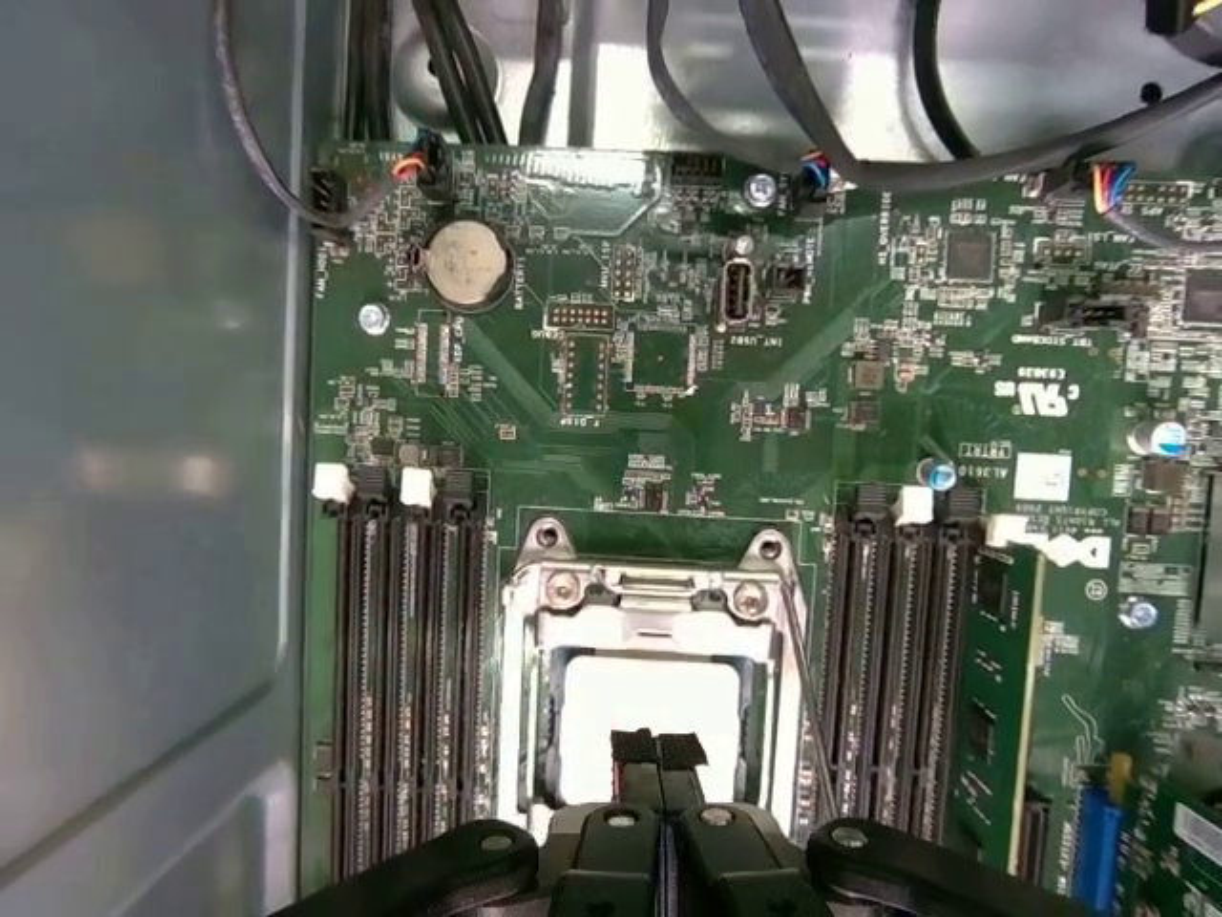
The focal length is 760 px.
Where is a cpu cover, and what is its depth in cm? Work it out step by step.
Pixel: (650, 595)
Edges: (498, 676), (802, 680)
Size in pixels = sqrt((802 - 498)**2 + (680 - 676)**2) = 304 px
Actual size ~ 7.7 cm
Distance from the camera = focal length * actual size / size in pixels = 760 * 7.7 / 304 = 19.2 cm
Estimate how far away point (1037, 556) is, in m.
0.156
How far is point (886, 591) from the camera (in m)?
0.186
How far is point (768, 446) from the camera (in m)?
0.188
